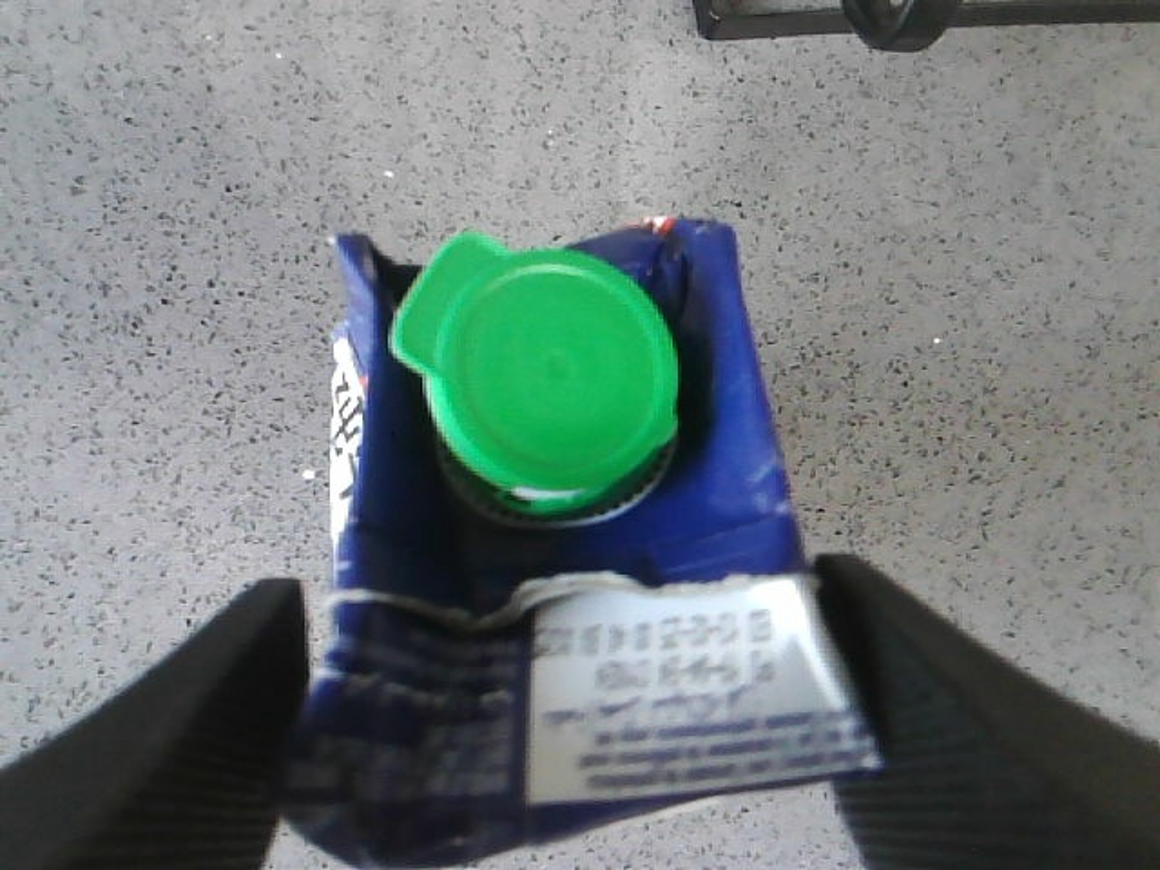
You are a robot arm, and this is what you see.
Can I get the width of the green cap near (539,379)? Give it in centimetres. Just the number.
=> 3.8
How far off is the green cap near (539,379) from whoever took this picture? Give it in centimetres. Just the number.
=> 10.7
